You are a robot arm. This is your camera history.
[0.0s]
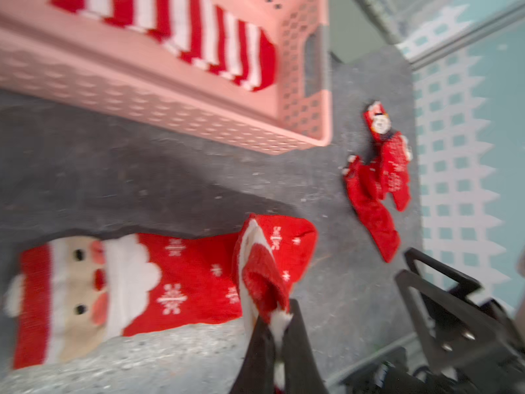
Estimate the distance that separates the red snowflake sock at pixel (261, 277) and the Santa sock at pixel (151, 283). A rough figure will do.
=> Just about 0.15 meters.
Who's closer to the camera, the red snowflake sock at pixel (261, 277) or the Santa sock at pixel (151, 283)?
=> The red snowflake sock sits closer.
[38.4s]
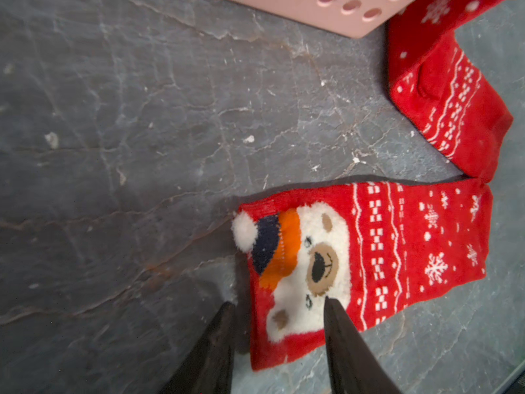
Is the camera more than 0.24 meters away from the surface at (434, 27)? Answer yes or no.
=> no
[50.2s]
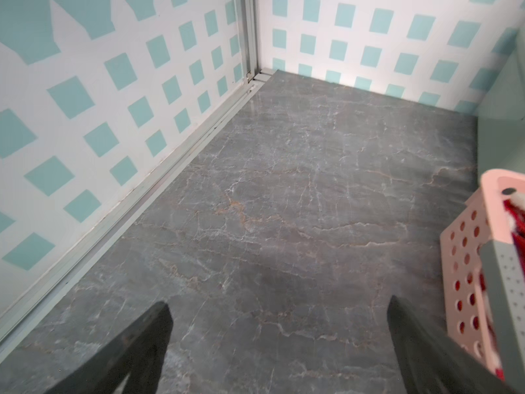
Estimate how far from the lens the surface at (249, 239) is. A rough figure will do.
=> I'd estimate 0.23 meters.
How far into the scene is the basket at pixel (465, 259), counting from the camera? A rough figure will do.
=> Roughly 0.16 meters.
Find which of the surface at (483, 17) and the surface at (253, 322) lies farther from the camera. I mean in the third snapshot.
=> Farther: the surface at (483, 17)
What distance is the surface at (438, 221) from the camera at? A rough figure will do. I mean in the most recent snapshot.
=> It's 0.22 meters away.
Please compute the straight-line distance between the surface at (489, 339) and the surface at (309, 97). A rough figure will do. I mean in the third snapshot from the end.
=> I'd say 0.27 meters.
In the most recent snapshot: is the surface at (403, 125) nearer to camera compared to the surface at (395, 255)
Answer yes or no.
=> no
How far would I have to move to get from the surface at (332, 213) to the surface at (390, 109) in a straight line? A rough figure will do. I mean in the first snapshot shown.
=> About 0.36 meters, straight-line.
